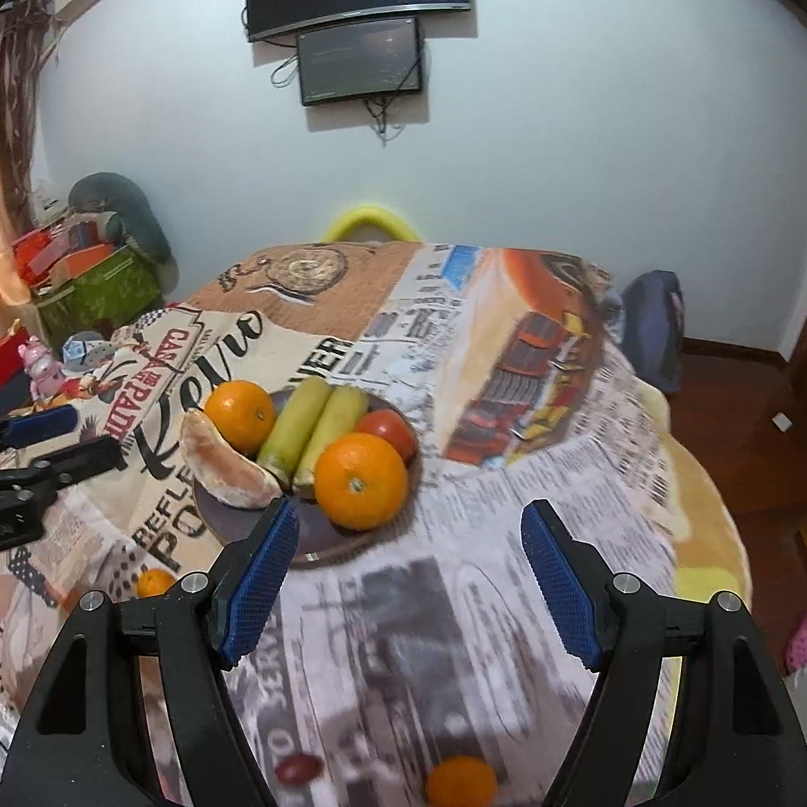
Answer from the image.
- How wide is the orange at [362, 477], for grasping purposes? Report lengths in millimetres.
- 60 mm
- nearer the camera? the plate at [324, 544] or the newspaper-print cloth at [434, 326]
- the plate
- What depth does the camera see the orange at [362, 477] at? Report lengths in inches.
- 9.3 in
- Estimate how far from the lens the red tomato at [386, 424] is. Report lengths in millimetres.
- 289 mm
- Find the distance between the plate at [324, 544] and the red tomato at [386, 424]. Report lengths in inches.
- 3.9 in
